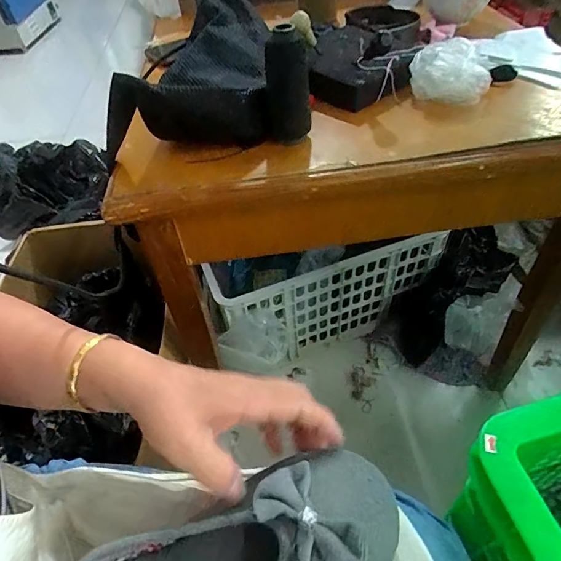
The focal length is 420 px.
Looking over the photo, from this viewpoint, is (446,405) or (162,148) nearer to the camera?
(162,148)

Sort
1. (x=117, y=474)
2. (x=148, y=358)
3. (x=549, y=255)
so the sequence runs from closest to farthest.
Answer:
(x=148, y=358)
(x=117, y=474)
(x=549, y=255)

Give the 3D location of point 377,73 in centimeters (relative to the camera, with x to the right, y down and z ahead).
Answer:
(11.9, -25.3, 51.0)

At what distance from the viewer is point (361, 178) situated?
1.423 feet

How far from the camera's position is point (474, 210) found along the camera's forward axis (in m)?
0.48

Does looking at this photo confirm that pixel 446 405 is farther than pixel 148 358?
Yes

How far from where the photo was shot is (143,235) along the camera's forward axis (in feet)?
1.52

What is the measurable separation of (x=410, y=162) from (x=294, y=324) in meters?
0.47

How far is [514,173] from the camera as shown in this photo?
46.0 centimetres

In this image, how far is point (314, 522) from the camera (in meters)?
0.25

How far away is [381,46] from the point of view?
463 mm

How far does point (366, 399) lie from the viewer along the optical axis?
34.64 inches

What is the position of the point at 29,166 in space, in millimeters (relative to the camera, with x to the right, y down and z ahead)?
(-837, -381, 1391)

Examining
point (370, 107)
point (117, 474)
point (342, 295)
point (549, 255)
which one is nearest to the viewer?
point (117, 474)

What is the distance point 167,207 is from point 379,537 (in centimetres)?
33.9

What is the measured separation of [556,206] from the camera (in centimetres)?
49.8

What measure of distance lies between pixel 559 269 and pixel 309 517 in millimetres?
570

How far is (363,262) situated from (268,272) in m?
0.18

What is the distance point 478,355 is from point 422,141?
2.055ft

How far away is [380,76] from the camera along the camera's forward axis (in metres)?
0.51

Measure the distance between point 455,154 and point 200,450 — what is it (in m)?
0.38

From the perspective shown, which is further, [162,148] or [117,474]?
[162,148]

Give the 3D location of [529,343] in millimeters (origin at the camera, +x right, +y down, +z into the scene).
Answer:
(449, 113, 750)
